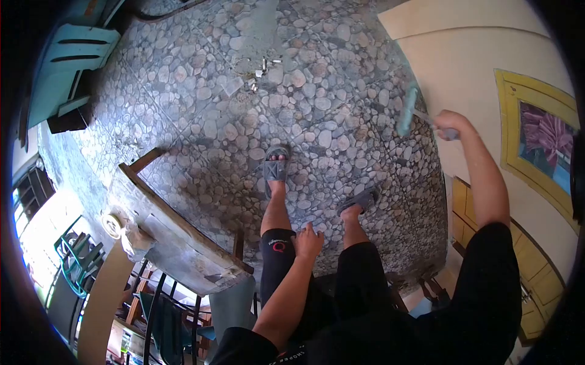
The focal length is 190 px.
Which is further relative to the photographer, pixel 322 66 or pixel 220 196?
pixel 220 196

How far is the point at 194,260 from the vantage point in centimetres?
75.0

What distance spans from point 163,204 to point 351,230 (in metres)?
0.900

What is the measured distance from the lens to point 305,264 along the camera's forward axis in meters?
0.463

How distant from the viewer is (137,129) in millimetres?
723

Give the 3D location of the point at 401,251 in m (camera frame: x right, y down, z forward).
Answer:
(1.050, 0.756, 1.613)

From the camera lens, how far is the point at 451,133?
0.320m

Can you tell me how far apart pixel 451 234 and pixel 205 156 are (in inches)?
104.65

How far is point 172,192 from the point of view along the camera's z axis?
3.016 feet

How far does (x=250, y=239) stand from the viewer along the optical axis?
1151mm

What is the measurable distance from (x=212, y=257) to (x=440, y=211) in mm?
1981

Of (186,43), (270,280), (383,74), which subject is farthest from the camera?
(383,74)

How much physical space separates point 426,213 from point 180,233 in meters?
1.839

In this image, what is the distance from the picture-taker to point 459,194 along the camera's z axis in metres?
1.252

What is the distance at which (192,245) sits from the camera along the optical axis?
70.2 centimetres

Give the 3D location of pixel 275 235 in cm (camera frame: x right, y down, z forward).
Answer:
(-7.6, 18.2, 56.3)

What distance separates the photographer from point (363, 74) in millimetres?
807

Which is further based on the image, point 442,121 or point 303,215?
point 303,215

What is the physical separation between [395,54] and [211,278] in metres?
1.602

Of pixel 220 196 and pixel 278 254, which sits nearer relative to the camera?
pixel 278 254

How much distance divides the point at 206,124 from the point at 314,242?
720 millimetres

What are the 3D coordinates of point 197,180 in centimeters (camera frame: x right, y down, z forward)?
(-56.0, 1.3, 92.2)

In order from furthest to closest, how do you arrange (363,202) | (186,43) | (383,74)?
(363,202), (383,74), (186,43)
